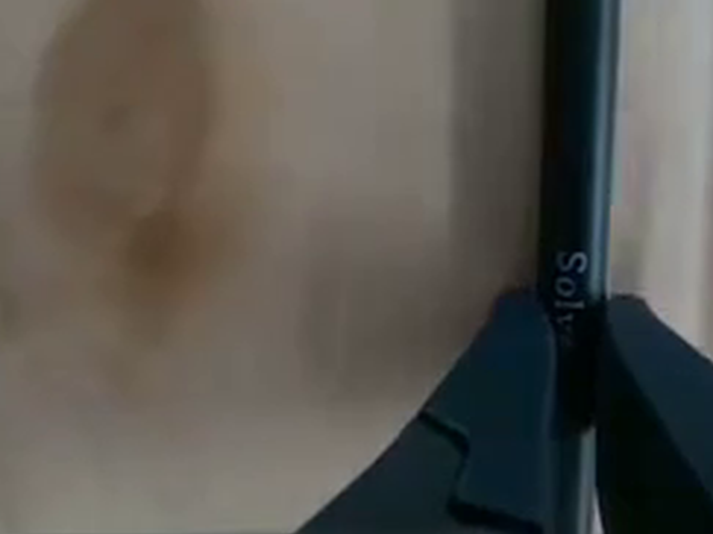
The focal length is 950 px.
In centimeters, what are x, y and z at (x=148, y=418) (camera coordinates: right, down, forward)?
(-1.7, 1.3, 8.6)

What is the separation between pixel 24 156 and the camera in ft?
0.25

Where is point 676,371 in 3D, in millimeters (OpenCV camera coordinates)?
(27, 9, 80)

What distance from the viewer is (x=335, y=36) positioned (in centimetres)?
7.5

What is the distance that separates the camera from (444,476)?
6.6 centimetres

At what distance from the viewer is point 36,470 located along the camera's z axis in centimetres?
8.7

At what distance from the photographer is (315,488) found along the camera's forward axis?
8.9 centimetres

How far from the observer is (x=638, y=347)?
8.3 centimetres

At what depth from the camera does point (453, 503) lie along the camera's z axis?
0.206 ft

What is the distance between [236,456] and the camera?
0.286 feet

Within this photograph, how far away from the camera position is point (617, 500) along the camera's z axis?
8.5 centimetres
